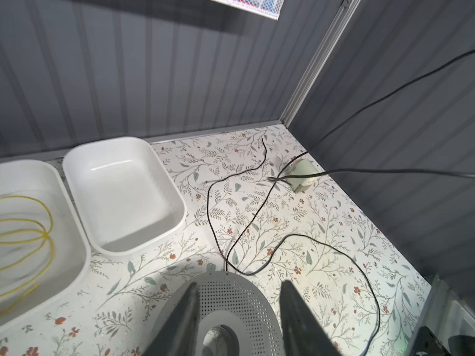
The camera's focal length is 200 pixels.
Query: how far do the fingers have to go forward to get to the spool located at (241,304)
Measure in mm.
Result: About 143 millimetres
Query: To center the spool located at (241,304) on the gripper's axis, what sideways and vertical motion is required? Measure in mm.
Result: 6 millimetres to the right / 229 millimetres down
